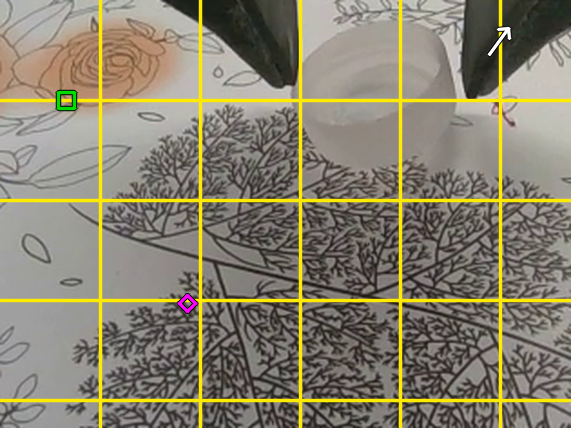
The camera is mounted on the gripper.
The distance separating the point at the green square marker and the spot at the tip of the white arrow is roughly 10.5 centimeters.
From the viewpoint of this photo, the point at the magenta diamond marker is 13.3 centimeters away.
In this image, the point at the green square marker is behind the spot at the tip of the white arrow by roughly 6.6 centimeters.
